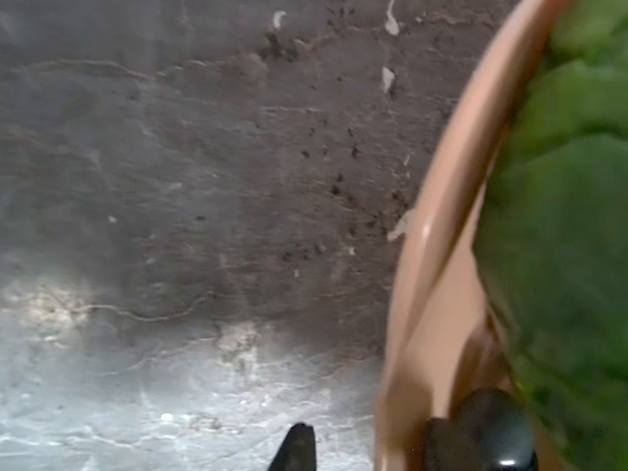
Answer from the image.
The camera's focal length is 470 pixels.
Q1. What depth would a depth sensor at the camera report for the point at (x=395, y=94) in centimeters? Format: JSON
A1. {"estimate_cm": 11.8}

Q2. 4.9 centimeters — is the point at (x=114, y=217) closer than that to the camera? Format: JSON
A2. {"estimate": false}

Q3. depth from camera for the point at (x=259, y=78)
Answer in centimeters. Format: JSON
A3. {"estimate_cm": 10.9}

Q4. Estimate depth: the point at (x=344, y=334). Answer in centimeters. Format: JSON
A4. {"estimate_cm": 13.4}

Q5. what is distance between the point at (x=214, y=27) and the point at (x=259, y=78)
Answer in centimeters. Format: JSON
A5. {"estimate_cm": 1.4}

Q6. Camera-to-point at (x=214, y=27) range in centimeters? Format: JSON
A6. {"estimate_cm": 10.3}

Q7. Would you say the point at (x=329, y=345) lies more than 9 centimeters from where the camera is? Format: JSON
A7. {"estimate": true}

Q8. Find the distance between the point at (x=82, y=216) and the camera. Answer in centimeters. Format: JSON
A8. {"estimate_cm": 10.9}

